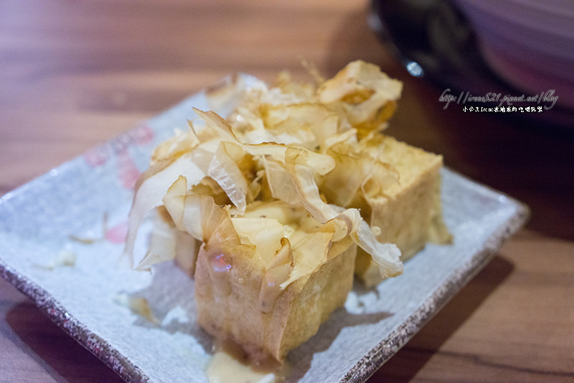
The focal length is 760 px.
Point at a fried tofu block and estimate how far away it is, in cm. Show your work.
Location: (284, 310)
Endpoints: (196, 309), (350, 289)
Apparent span = √((350 − 196)² + (309 − 289)²) = 155 px
True span ≈ 4.8 cm
Depth = focal length × true span ÷ apparent span = 760 × 4.8 ÷ 155 = 23.5 cm
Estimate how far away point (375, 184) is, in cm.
25.5
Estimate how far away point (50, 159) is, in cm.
32.3
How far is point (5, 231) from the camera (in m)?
0.264
